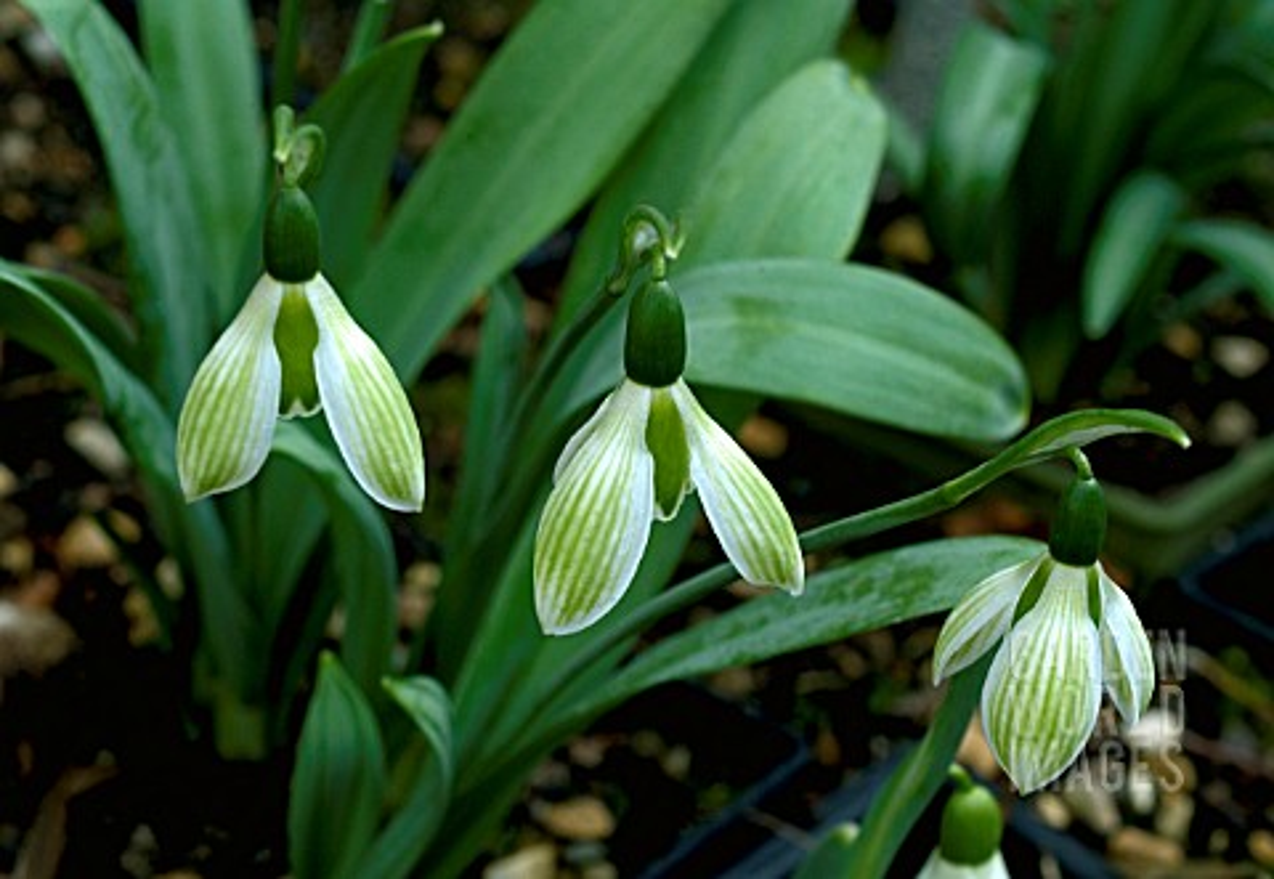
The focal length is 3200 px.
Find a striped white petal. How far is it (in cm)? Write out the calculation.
Position in the image: (595, 519)
Opposite edges: (561, 633), (638, 386)
Apparent span = √((638 − 561)² + (633 − 386)²) = 259 px
Real span ≈ 2.5 cm
Depth = focal length × real span ÷ apparent span = 3200 × 2.5 ÷ 259 = 30.9 cm
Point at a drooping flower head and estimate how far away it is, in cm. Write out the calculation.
Position in the image: (651, 481)
Opposite edges: (593, 622), (675, 296)
Apparent span = √((675 − 593)² + (622 − 296)²) = 336 px
Real span ≈ 3.3 cm
Depth = focal length × real span ÷ apparent span = 3200 × 3.3 ÷ 336 = 31.4 cm
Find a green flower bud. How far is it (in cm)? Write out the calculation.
Position in the image: (654, 335)
Opposite edges: (654, 386), (656, 282)
Apparent span = √((656 − 654)² + (386 − 282)²) = 104 px
Real span ≈ 1.0 cm
Depth = focal length × real span ÷ apparent span = 3200 × 1.0 ÷ 104 = 30.8 cm
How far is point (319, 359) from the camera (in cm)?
32.6
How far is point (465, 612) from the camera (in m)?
0.46
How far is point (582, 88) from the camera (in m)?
0.46
